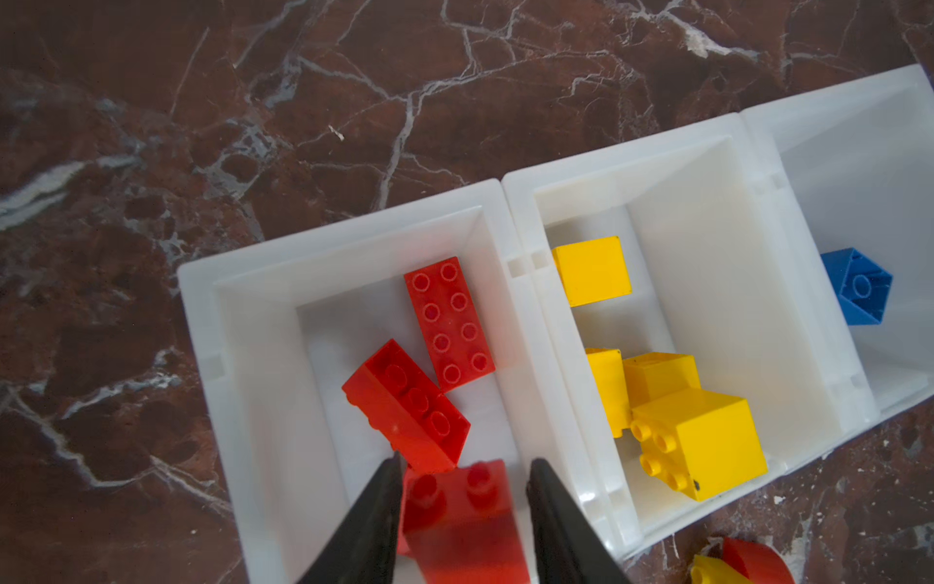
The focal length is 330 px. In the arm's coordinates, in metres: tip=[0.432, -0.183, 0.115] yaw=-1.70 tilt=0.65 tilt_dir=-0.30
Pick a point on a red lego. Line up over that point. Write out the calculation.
Red lego: pixel (449, 321)
Spot straight below the gripper: (463, 480)
Offset right in the image: about 0.003 m
Offset up in the image: about 0.049 m
Image right, in the arm's axes = (cos(yaw), sin(yaw)) = (cos(-1.70), sin(-1.70)) = (-0.129, -0.992)
Image up, in the arm's axes = (-sin(yaw), cos(yaw)) = (0.992, -0.129)
Move = offset right * image right + offset up * image up = 0.003 * (-0.129, -0.992) + 0.049 * (0.992, -0.129) = (0.048, -0.009) m
New position = tip + move = (0.432, -0.183) + (0.048, -0.009) = (0.480, -0.192) m
Length of the move = sqrt(0.048^2 + (-0.009)^2) = 0.049 m
Lined up to begin with (within 0.02 m)? 0.049 >= 0.02, so no
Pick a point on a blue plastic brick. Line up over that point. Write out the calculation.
Blue plastic brick: pixel (851, 282)
Spot straight below the gripper: (463, 480)
Offset right in the image: about 0.242 m
Offset up in the image: about 0.072 m
Image right, in the arm's axes = (cos(yaw), sin(yaw)) = (cos(-1.70), sin(-1.70)) = (-0.129, -0.992)
Image up, in the arm's axes = (-sin(yaw), cos(yaw)) = (0.992, -0.129)
Move = offset right * image right + offset up * image up = 0.242 * (-0.129, -0.992) + 0.072 * (0.992, -0.129) = (0.040, -0.249) m
New position = tip + move = (0.432, -0.183) + (0.040, -0.249) = (0.472, -0.432) m
Length of the move = sqrt(0.040^2 + (-0.249)^2) = 0.252 m
Lined up to begin with (within 0.02 m)? 0.252 >= 0.02, so no
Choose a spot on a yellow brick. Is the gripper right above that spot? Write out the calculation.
Yellow brick: pixel (591, 264)
Spot straight below the gripper: (463, 480)
Offset right in the image: about 0.081 m
Offset up in the image: about 0.078 m
Image right, in the arm's axes = (cos(yaw), sin(yaw)) = (cos(-1.70), sin(-1.70)) = (-0.129, -0.992)
Image up, in the arm's axes = (-sin(yaw), cos(yaw)) = (0.992, -0.129)
Move = offset right * image right + offset up * image up = 0.081 * (-0.129, -0.992) + 0.078 * (0.992, -0.129) = (0.067, -0.090) m
New position = tip + move = (0.432, -0.183) + (0.067, -0.090) = (0.499, -0.273) m
Length of the move = sqrt(0.067^2 + (-0.090)^2) = 0.112 m
Lined up (within 0.02 m)? 0.112 >= 0.02, so no
